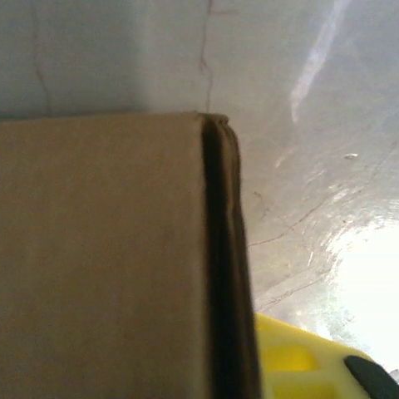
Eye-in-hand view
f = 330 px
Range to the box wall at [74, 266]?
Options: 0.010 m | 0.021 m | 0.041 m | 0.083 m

0.041 m

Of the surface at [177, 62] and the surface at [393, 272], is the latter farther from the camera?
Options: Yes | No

Yes

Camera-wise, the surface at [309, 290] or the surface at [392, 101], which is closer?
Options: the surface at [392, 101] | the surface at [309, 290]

the surface at [392, 101]

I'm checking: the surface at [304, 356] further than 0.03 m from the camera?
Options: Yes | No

Yes

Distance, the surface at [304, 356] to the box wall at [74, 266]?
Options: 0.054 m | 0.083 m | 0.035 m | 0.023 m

0.054 m

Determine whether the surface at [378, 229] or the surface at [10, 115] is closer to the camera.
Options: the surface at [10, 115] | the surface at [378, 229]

the surface at [10, 115]

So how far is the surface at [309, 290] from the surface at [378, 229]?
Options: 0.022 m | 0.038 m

0.038 m

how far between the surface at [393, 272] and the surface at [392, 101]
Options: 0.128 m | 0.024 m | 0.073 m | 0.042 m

0.073 m

